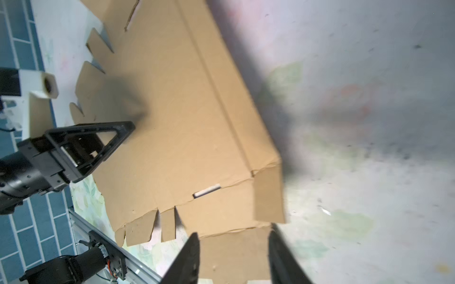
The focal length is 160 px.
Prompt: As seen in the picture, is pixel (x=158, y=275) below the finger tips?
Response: yes

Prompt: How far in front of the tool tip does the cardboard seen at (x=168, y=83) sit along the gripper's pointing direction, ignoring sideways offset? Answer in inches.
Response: 7.2 inches

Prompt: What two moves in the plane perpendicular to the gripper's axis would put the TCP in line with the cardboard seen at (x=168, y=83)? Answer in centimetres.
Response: 8.7 centimetres left / 6.3 centimetres up

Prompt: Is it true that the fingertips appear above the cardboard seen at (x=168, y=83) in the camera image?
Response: no

